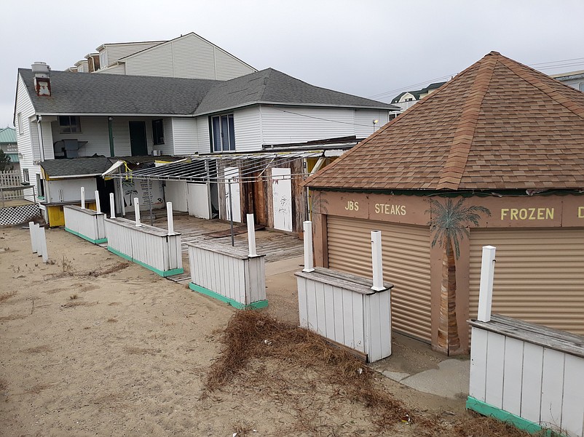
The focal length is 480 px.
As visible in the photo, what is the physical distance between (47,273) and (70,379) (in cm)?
812

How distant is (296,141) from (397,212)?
15.5 metres

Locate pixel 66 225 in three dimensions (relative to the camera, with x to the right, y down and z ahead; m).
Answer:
(-10.43, 0.30, 22.14)

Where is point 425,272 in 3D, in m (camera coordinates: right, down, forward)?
(2.17, 0.87, 7.76)

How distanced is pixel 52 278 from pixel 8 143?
171ft

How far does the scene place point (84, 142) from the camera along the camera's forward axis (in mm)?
25703

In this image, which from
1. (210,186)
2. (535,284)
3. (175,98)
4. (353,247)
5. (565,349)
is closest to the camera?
(565,349)

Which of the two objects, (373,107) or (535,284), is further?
(373,107)

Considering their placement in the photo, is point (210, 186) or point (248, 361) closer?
point (248, 361)

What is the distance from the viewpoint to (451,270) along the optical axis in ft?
23.7

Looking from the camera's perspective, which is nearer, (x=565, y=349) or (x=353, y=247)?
(x=565, y=349)

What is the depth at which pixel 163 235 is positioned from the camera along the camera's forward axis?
12852 mm

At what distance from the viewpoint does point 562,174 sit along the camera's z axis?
6.95 metres

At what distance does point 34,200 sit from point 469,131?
27.2 metres

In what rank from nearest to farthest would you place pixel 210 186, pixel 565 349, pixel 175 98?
pixel 565 349 < pixel 210 186 < pixel 175 98

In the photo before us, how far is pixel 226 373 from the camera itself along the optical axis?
6.85 metres

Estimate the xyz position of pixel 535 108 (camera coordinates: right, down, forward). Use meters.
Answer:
(4.25, -1.92, 8.35)

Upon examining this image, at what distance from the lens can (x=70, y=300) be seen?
11.0 m

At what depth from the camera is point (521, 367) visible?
5.13m

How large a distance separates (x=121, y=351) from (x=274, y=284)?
450cm

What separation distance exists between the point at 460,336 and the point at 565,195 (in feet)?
8.37

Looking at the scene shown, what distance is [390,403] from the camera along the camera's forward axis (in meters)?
5.83

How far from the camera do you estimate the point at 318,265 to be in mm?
9641
